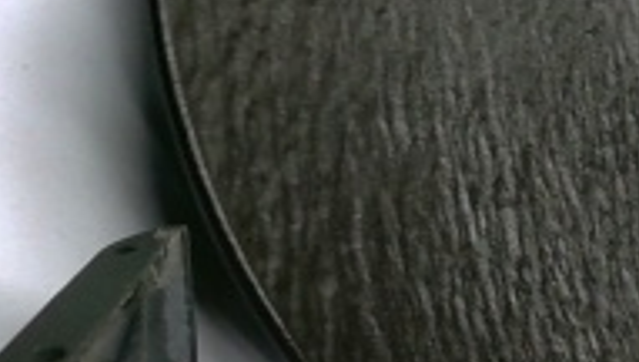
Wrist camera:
depth from camera for point (369, 62) Answer: Roughly 6.1 inches.
How far away does the plate at (453, 139) sit from the point where this was shot? Answer: Roughly 6.5 inches.
What's the as-the-crow-flies distance from point (536, 219) to the plate at (453, 139)? Answer: Roughly 1.2 inches.
Measure how far point (352, 296) and point (302, 333) are from each other. Answer: Roughly 0.6 inches.
i need the depth for point (352, 296) Answer: Roughly 5.3 inches.
Checking: how far is point (102, 320) from my camera right now? Answer: Roughly 2.8 inches.
